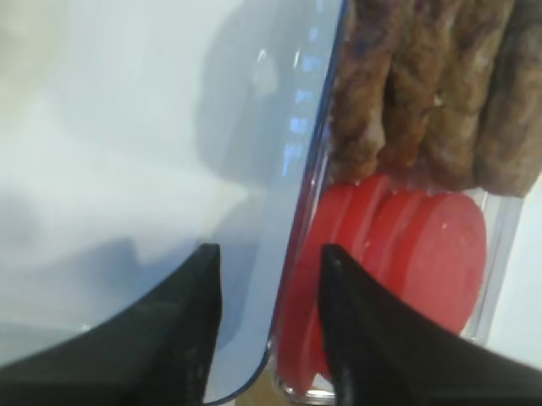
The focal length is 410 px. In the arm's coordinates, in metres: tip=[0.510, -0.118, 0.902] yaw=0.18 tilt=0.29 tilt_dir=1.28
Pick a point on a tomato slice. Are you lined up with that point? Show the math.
Tomato slice: at (296, 359)
Going straight down, the gripper lands at: (251, 225)
Offset right in the picture: about 0.010 m
Offset up in the picture: about -0.032 m
Picture right, in the arm's axes = (cos(yaw), sin(yaw)) = (cos(0.18), sin(0.18)) = (0.984, 0.179)
Picture up, in the arm's axes = (-sin(yaw), cos(yaw)) = (-0.179, 0.984)
Move = offset right * picture right + offset up * picture up = 0.010 * (0.984, 0.179) + (-0.032) * (-0.179, 0.984) = (0.016, -0.030) m
New position = tip + move = (0.510, -0.118) + (0.016, -0.030) = (0.526, -0.148) m
Distance to move = sqrt(0.016^2 + (-0.030)^2) = 0.034 m
Lined up (within 0.02 m)? 0.034 >= 0.02, so no
